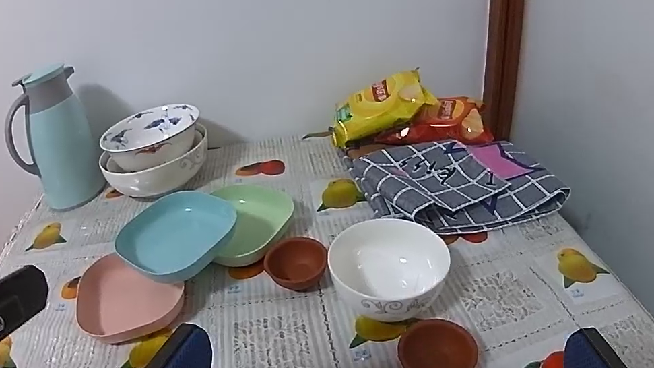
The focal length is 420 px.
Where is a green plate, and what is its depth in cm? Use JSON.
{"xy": [265, 211], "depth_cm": 56.1}
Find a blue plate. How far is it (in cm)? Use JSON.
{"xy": [172, 238], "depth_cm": 46.0}
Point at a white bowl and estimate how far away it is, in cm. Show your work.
Pixel: (388, 269)
Opposite edges: (329, 269), (448, 269)
Size in the image = 448 - 329 = 119 px
Physical size ≈ 11.9 cm
Depth = focal length * physical size / size in the image = 420 * 11.9 / 119 = 42.0 cm
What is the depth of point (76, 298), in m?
0.41
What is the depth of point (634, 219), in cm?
55.8
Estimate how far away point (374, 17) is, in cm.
71.9
